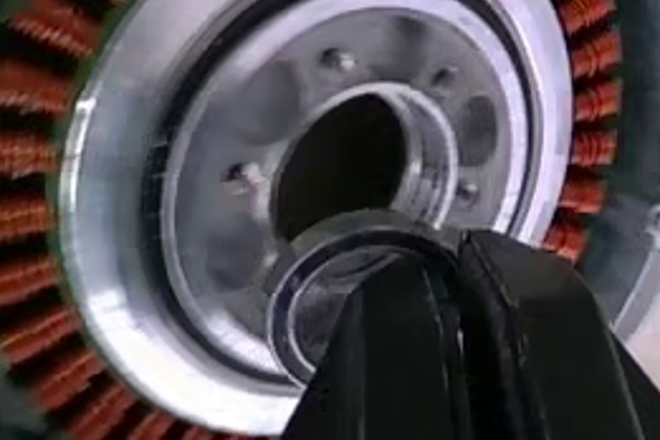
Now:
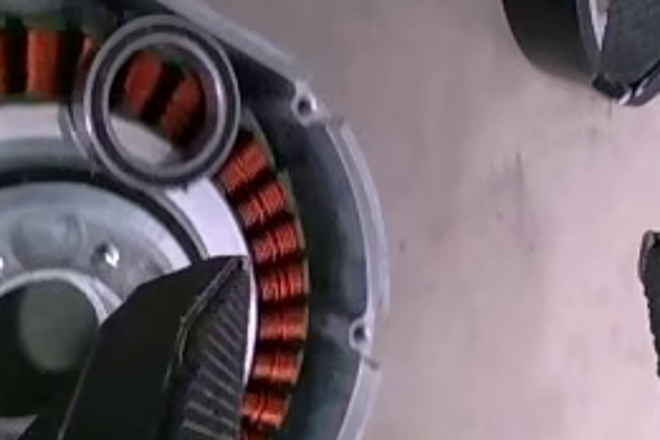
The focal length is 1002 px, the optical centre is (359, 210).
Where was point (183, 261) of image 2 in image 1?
[517, 102]
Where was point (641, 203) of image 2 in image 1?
out of view
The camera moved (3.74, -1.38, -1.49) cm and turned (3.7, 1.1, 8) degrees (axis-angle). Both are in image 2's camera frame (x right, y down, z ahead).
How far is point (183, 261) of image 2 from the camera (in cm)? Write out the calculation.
Match in image 1: (517, 102)
Lens distortion: small
Without the rotation = (517, 102) rotated by (-3.7, -1.1, -8) degrees = (485, 148)
Shift in x = 485 - 183 = 302 px
Pixels from centre = 485 - 359 = 126 px
Depth = (focal length * move right - pixels from centre * move ahead) / shift = (1002 * 3.74 - 126 * (-1.49)) / 302 = (3747.48 - (-187.74)) / 302 = 3935.22 / 302 = 13.0 cm
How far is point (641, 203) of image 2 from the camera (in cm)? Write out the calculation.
Match in image 1: out of view, so can't triangulate
Depth by eye ≈ 21.8 cm
